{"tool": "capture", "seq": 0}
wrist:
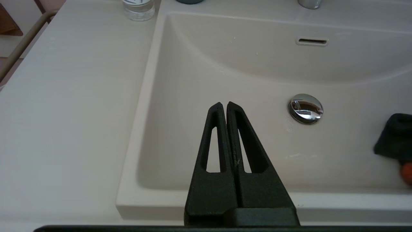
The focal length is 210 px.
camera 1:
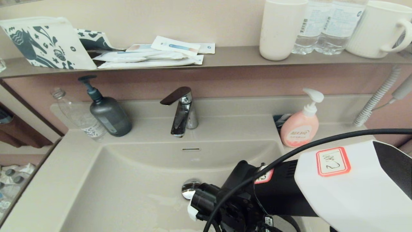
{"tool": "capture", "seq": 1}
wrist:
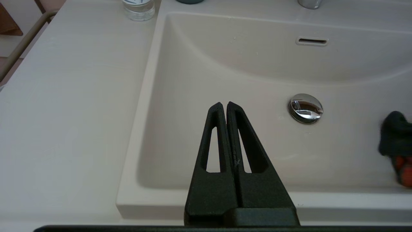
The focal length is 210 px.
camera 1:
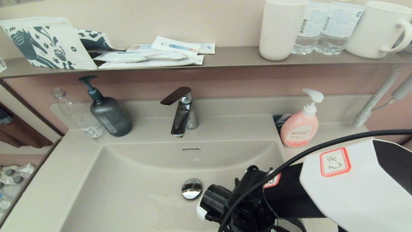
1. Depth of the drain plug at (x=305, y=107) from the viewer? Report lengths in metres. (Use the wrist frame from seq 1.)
From the lens, the drain plug at (x=305, y=107) is about 0.431 meters away.
